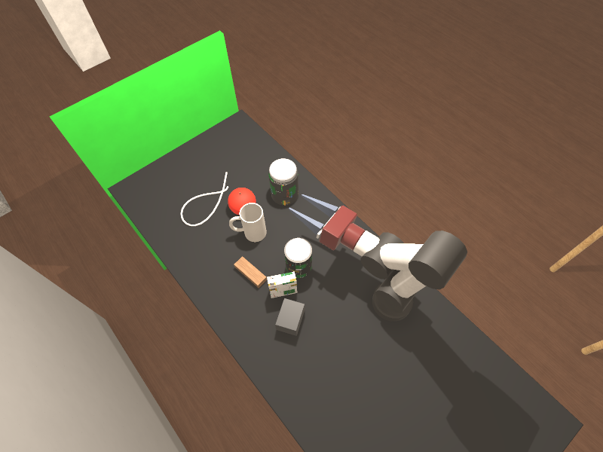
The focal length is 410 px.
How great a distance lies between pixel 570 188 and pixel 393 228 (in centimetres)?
98.7

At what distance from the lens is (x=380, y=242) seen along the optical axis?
100.1cm

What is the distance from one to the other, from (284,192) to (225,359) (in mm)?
899

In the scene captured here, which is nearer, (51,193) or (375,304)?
(375,304)

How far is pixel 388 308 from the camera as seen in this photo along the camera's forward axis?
3.422ft

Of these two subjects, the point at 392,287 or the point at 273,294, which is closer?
the point at 392,287

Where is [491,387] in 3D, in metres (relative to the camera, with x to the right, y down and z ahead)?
(0.468, 0.398, 1.008)

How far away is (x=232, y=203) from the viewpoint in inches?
47.64

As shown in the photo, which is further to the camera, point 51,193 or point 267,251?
point 51,193

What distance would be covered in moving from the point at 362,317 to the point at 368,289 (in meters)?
0.082

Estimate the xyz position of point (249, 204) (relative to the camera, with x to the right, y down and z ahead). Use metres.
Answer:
(-0.145, -0.060, 1.153)

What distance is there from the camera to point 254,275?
44.97 inches

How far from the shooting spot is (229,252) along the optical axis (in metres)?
1.201

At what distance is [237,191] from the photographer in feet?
3.991

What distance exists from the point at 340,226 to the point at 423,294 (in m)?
0.324

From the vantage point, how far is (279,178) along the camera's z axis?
1168 millimetres

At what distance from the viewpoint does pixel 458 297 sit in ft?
6.137
